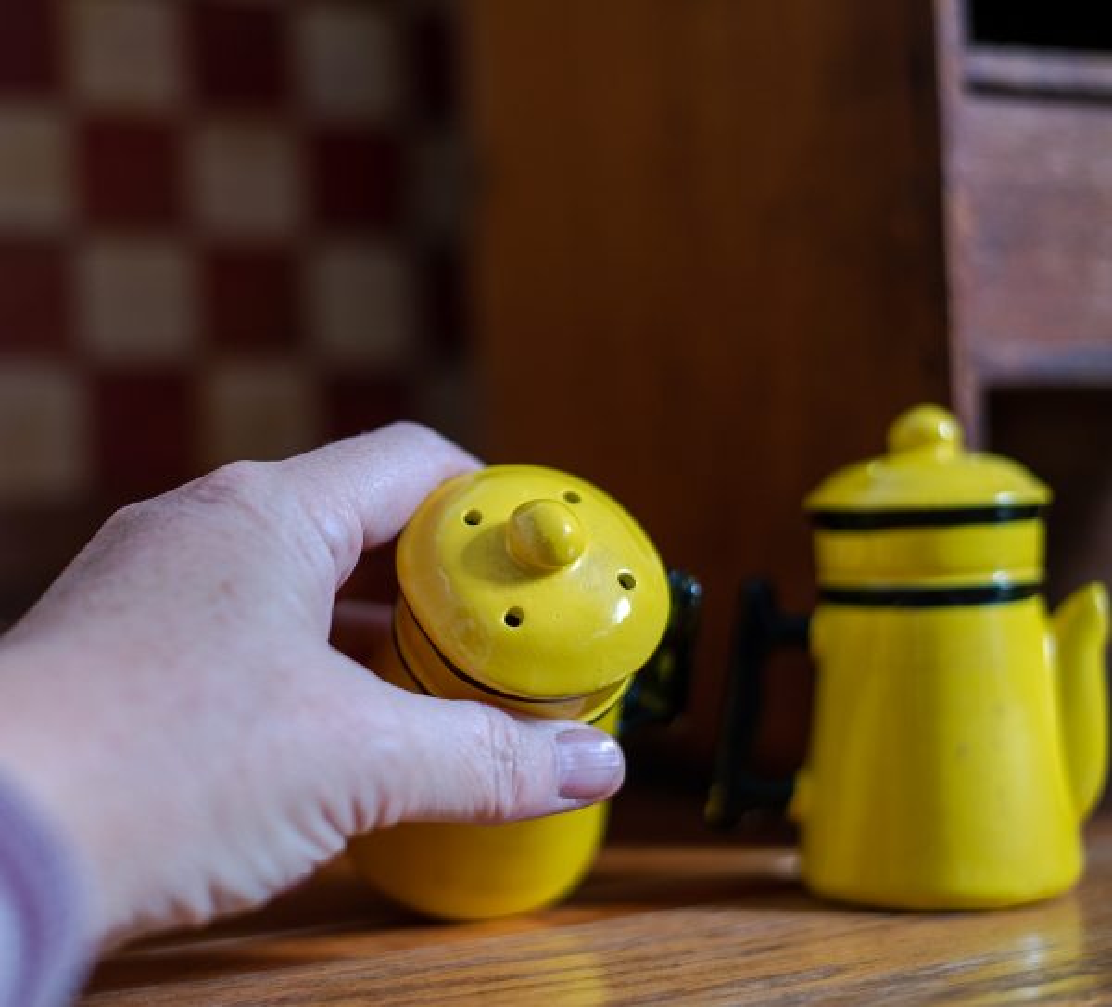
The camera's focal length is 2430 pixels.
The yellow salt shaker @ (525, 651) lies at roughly 48 cm from the camera.
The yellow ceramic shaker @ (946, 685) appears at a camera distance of 52 cm.
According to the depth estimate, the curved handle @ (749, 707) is 56 cm from the camera.
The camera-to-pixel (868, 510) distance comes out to 52 cm.
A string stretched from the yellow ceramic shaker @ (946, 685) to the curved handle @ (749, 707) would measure 5 cm.
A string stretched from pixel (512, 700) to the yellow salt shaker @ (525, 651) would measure 1 cm.
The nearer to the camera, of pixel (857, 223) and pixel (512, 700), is pixel (512, 700).
